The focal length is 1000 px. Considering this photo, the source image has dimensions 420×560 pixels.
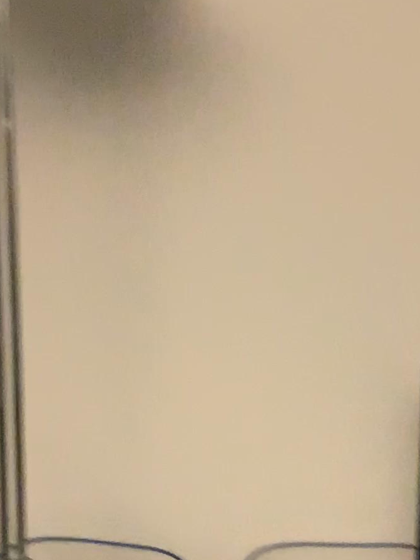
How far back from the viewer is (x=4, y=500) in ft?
5.35

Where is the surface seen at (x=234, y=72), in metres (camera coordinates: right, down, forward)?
(0.04, -0.36, 1.78)

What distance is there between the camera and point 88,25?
183 centimetres

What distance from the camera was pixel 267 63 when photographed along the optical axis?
69.7 inches

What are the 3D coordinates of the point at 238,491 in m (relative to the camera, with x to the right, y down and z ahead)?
(0.06, 0.40, 1.89)

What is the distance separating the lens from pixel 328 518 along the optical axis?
1858mm

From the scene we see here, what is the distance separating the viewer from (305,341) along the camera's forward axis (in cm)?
182

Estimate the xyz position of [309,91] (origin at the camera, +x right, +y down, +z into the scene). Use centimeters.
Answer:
(17, -33, 176)

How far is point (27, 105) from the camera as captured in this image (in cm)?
187

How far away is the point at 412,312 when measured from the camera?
69.9 inches

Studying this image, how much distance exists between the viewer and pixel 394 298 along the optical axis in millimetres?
1780

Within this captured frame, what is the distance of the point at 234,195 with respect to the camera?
71.5 inches

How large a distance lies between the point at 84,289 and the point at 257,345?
1.13ft
